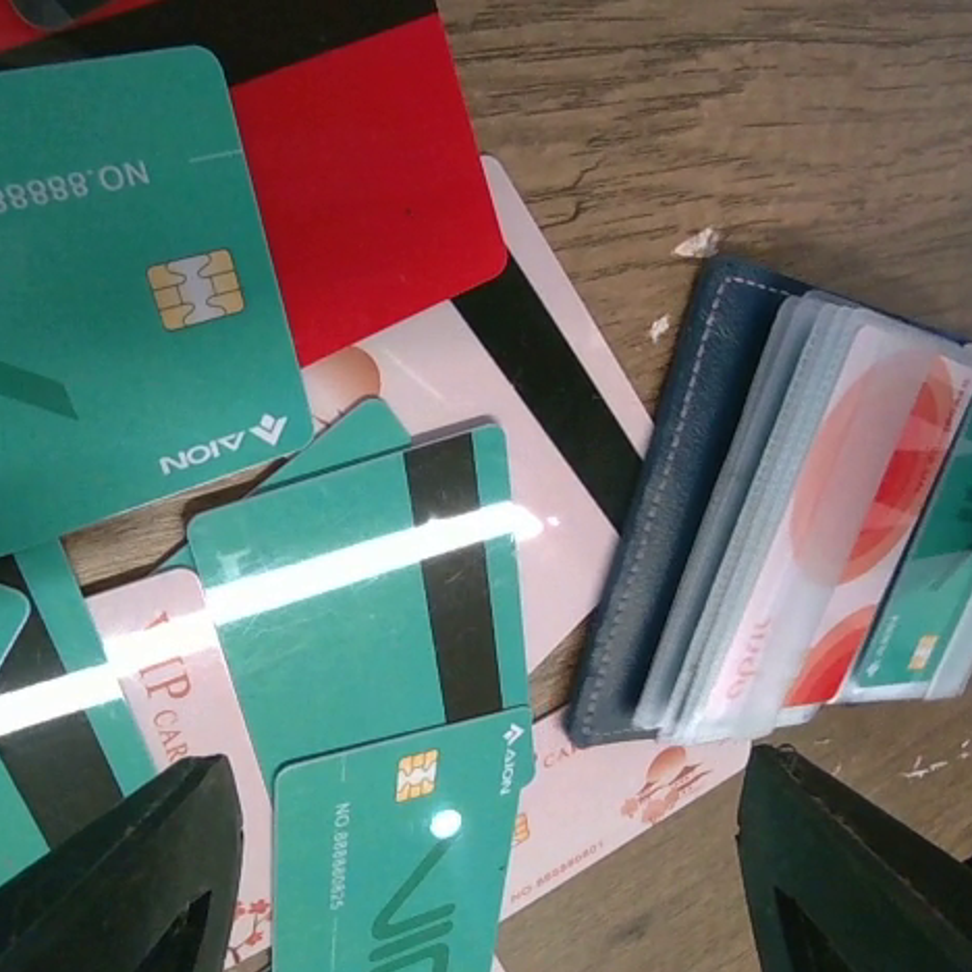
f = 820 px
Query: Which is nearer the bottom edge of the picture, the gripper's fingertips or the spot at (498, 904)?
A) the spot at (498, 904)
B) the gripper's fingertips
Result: A
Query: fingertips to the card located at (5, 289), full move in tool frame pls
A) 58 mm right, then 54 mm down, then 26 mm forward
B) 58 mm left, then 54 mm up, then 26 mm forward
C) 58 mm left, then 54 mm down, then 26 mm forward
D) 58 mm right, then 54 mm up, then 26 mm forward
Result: B
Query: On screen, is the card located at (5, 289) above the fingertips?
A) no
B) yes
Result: B
